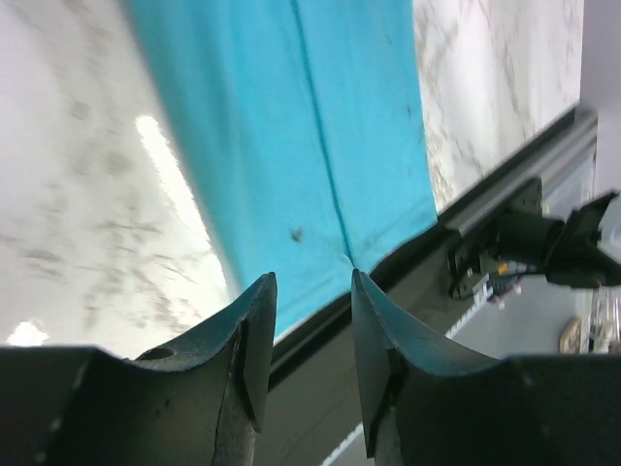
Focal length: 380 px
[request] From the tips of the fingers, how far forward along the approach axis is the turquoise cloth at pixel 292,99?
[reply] Looks like 14.8 cm.
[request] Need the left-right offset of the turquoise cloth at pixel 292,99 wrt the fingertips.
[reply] Estimate: 1.4 cm left.
